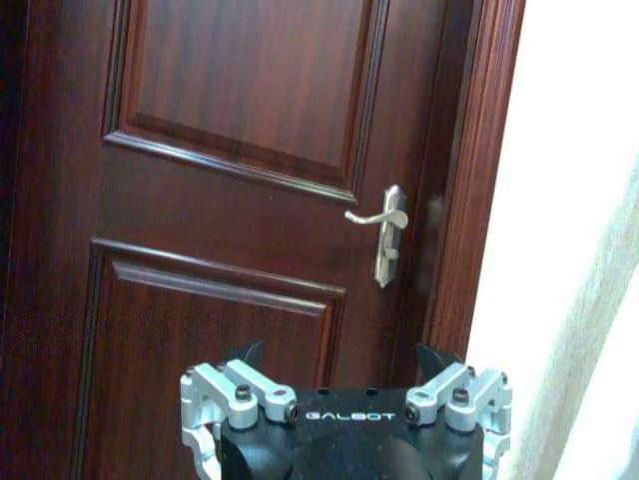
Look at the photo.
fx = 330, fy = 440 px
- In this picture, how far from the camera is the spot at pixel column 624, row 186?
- 61.4 cm
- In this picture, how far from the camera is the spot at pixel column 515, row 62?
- 55.2 cm
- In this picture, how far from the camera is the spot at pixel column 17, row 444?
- 57.1 cm
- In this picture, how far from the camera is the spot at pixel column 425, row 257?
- 61.7 cm
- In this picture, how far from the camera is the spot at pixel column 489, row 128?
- 55.7 cm
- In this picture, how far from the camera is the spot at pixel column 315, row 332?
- 64.5 cm
